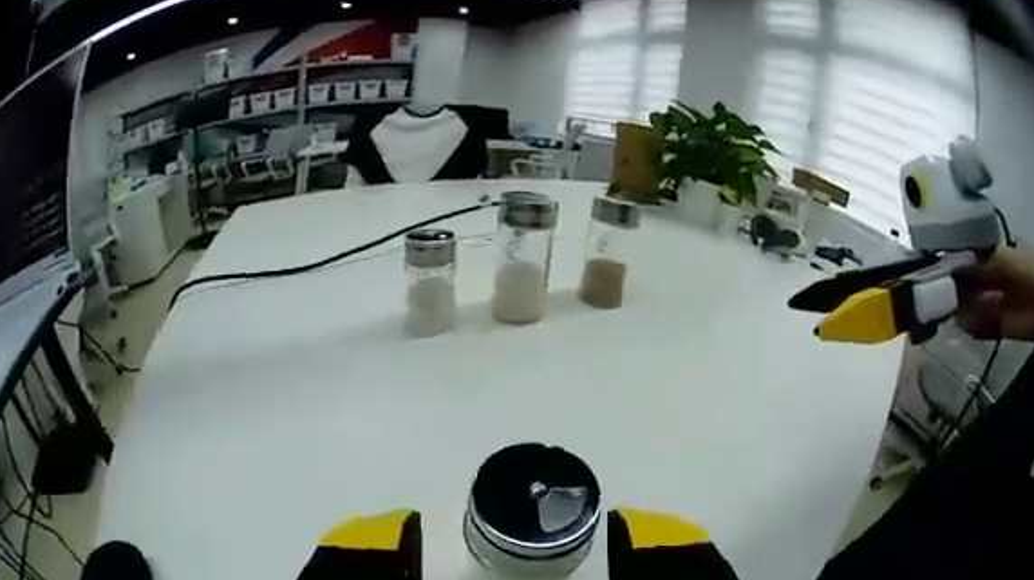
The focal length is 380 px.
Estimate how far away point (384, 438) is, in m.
0.238
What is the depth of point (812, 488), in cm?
21.6
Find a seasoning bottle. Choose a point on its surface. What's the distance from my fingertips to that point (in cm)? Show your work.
Where the fingertips would meet: pixel (511, 494), depth ≈ 12.4 cm
Seasoning bottle: pixel (528, 215), depth ≈ 32.2 cm
Forward = object depth − fingertip depth = 32.2 − 12.4 = 19.8 cm
Right of the fingertips ≈ 1.1 cm
Down from the fingertips ≈ -16.6 cm
Straight-line distance = √(forward² + right² + down²) = √(19.8² + 1.1² + (-16.6)²) = 25.9 cm
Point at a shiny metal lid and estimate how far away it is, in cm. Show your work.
Pixel: (431, 246)
Edges: (405, 247), (454, 247)
Size in the image = 454 − 405 = 49 px
Actual size ≈ 4.2 cm
Depth = focal length × actual size / size in the image = 380 × 4.2 / 49 = 32.6 cm
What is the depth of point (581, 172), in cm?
240.6
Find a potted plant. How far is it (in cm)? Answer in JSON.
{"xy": [713, 156], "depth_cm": 81.9}
